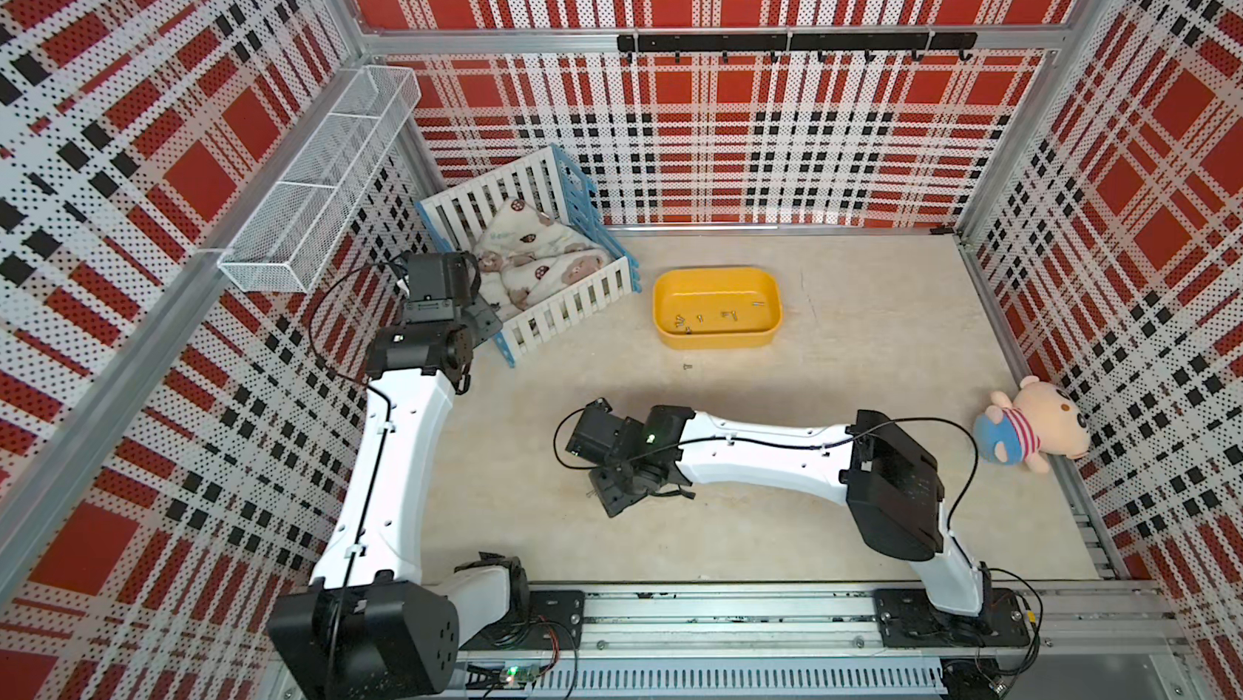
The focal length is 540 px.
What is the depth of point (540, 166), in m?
1.11
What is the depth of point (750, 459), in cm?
52.9
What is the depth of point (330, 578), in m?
0.39
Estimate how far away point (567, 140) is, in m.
1.11
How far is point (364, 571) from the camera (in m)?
0.39
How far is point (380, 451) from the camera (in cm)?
44.7
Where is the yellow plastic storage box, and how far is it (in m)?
(695, 308), 1.089 m
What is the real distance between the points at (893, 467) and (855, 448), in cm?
5.9
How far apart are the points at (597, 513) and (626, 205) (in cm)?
68.1
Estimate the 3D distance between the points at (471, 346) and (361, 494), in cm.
18.2
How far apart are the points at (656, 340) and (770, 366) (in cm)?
22.2
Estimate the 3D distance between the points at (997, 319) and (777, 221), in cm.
51.4
